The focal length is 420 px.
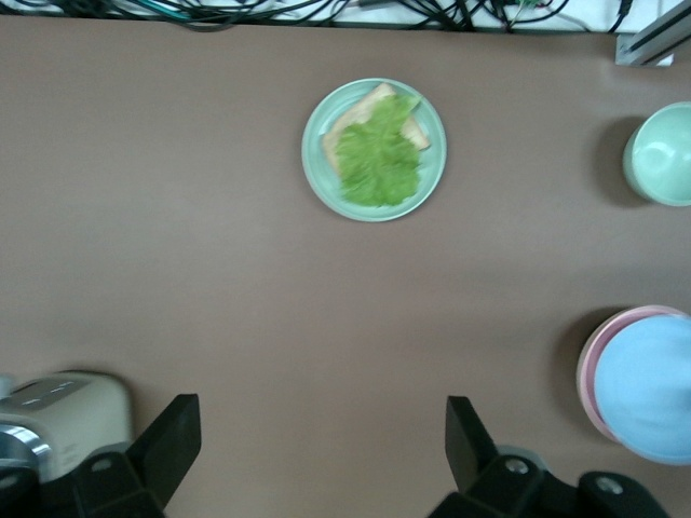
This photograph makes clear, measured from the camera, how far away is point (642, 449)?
564mm

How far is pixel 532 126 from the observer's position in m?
0.611

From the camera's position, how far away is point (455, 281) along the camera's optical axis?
0.619 m

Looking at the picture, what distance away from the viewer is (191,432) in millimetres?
144

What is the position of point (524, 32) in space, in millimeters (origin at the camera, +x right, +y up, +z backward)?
(258, 339, -610)

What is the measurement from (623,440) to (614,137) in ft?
1.417

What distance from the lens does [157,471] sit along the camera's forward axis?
0.390 ft

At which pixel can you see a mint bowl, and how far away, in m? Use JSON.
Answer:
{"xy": [661, 153], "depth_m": 0.597}

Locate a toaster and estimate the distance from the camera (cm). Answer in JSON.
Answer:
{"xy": [59, 416], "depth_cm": 49.4}

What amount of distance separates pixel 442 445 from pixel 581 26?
0.652 meters

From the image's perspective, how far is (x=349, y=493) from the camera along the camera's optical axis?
24.85 inches

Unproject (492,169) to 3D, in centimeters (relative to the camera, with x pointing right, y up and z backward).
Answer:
(21.2, 13.8, -61.3)

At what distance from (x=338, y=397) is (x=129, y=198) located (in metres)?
0.429

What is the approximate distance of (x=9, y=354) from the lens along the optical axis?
0.624 m

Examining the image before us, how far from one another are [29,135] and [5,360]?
0.339 m

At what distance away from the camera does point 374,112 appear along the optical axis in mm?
578
